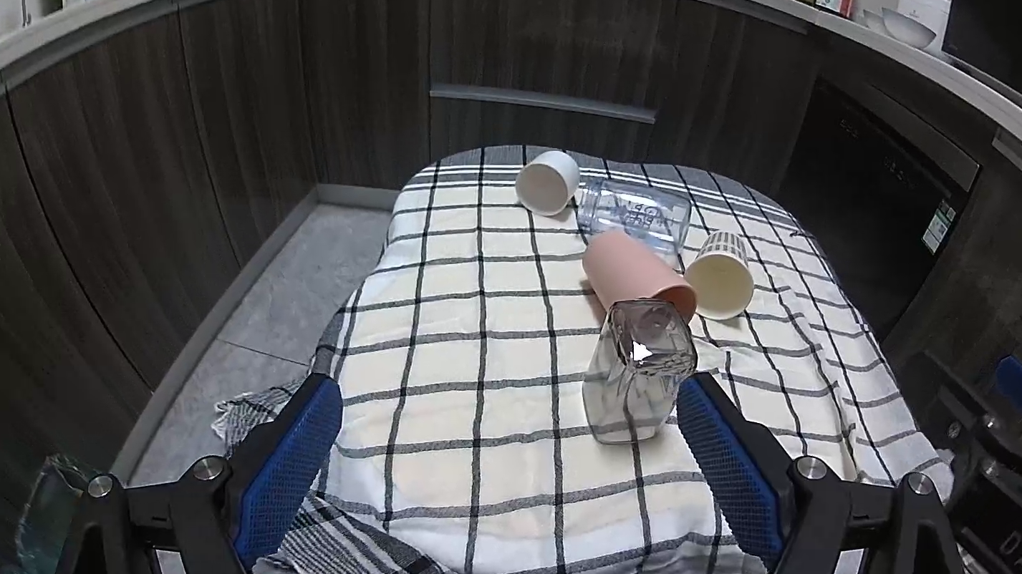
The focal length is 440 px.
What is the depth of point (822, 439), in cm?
29.7
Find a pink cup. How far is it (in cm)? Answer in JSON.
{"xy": [623, 269], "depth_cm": 37.8}
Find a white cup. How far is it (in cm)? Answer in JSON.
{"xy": [548, 182], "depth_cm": 51.7}
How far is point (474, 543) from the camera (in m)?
0.238
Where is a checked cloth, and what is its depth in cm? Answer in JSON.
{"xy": [559, 547], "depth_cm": 23.9}
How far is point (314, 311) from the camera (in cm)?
104.3
